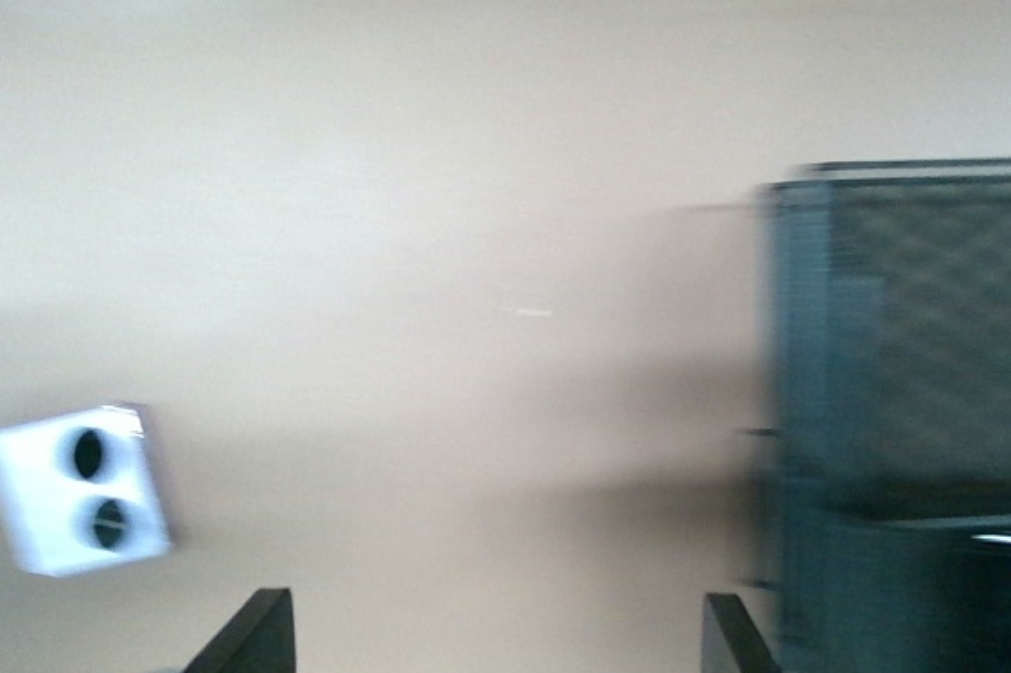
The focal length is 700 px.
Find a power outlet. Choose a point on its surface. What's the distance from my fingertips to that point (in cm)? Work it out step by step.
Where the fingertips would meet: pixel (504, 611), depth ~ 16.4 cm
Power outlet: pixel (79, 490), depth ~ 39.5 cm
Forward = object depth - fingertip depth = 39.5 - 16.4 = 23.1 cm
Right of the fingertips ~ -25.9 cm
Down from the fingertips ~ 1.6 cm
Straight-line distance = sqrt(forward**2 + right**2 + down**2) = sqrt(23.1**2 + (-25.9)**2 + 1.6**2) = 34.7 cm
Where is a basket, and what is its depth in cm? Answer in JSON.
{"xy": [950, 284], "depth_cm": 38.2}
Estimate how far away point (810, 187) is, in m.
0.376
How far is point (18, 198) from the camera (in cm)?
37.9
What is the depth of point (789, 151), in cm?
37.7
